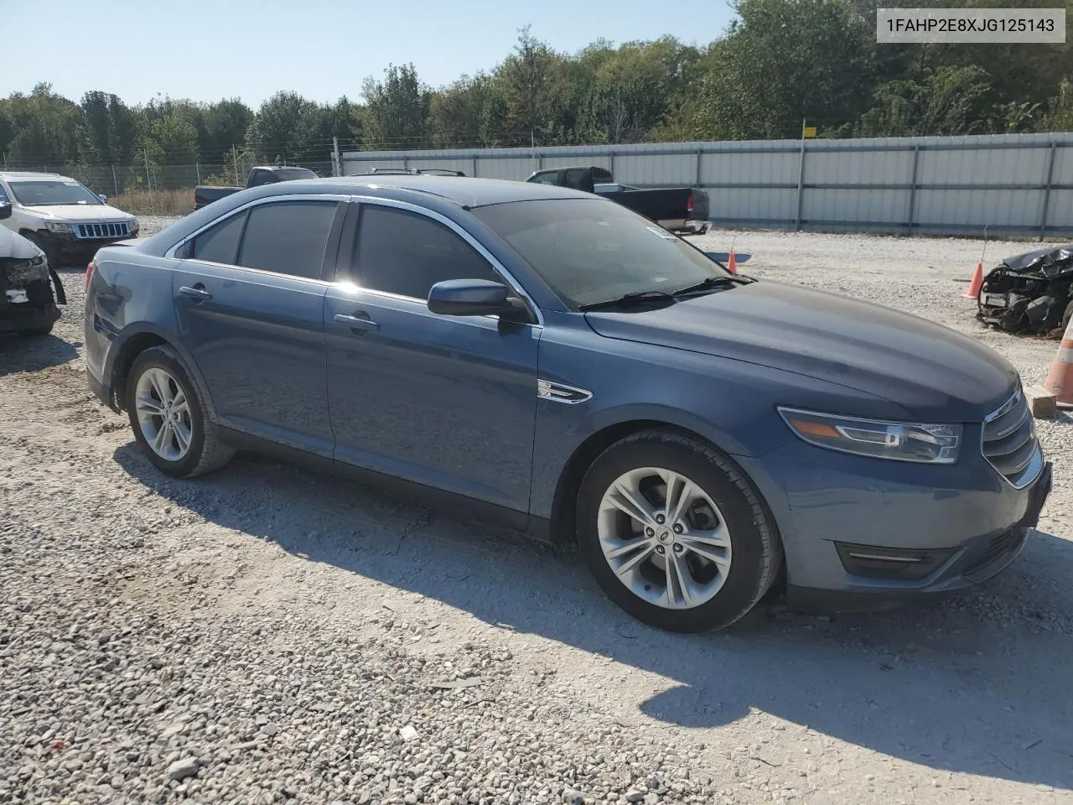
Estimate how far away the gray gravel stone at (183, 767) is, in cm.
253.3
